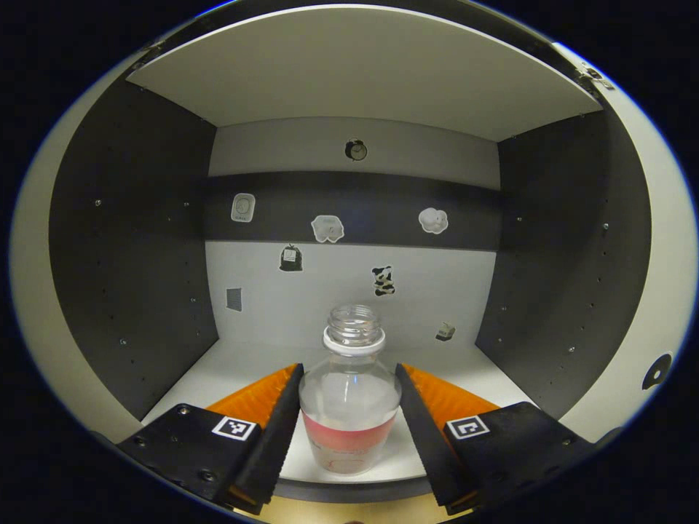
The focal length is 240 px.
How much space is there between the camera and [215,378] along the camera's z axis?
9.79 inches

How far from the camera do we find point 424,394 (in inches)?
3.90

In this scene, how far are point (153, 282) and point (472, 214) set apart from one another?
0.453 m

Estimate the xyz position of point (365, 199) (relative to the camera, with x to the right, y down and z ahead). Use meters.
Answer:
(0.023, -0.100, 0.319)

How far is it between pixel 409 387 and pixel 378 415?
27 mm

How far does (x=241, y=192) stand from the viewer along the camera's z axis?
1.041ft

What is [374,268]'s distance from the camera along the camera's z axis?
0.337 metres

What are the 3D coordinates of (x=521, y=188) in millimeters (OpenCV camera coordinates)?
(256, -126, 262)

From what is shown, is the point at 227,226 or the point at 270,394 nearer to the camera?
the point at 270,394

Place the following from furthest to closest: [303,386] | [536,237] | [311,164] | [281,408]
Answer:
[311,164], [536,237], [303,386], [281,408]

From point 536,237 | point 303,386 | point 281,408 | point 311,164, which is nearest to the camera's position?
point 281,408

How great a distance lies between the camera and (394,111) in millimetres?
269

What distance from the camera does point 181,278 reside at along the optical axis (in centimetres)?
26.7

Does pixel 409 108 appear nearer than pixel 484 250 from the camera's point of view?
Yes

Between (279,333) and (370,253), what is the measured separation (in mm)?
211

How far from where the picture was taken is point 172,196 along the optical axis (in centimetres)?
22.8

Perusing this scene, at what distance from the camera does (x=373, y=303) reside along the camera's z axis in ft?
1.138

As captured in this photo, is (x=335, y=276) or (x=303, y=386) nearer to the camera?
(x=303, y=386)

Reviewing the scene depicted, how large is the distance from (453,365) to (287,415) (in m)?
0.309

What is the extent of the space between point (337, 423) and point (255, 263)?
0.296m

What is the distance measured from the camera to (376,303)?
0.347 m

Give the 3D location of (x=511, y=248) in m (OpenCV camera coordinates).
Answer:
(0.248, -0.025, 0.295)

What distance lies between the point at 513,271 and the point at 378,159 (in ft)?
0.904
